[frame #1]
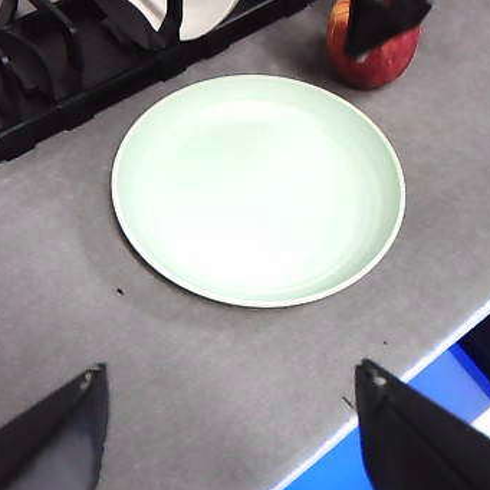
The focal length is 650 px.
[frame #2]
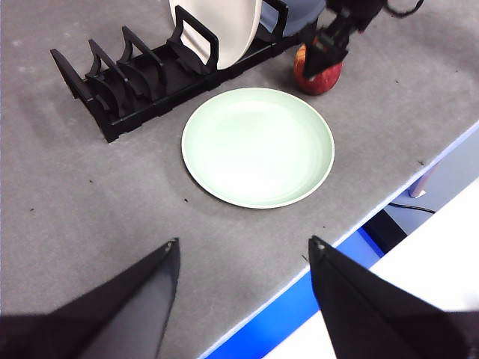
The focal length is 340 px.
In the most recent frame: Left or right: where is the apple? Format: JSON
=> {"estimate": "right"}
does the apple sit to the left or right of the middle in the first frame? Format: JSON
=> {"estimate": "right"}
